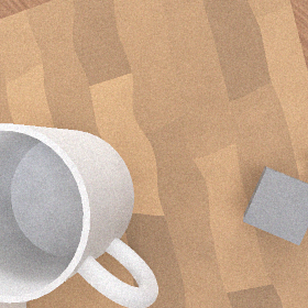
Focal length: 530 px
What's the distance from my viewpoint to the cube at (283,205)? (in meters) That's 0.267 m.
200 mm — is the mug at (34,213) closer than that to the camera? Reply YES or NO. NO.
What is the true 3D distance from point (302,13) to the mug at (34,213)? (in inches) I get 7.5 in.
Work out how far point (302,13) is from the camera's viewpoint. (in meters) I'd estimate 0.295 m.
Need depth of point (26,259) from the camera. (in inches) Estimated at 11.5 in.
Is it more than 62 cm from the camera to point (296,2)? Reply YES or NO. NO.
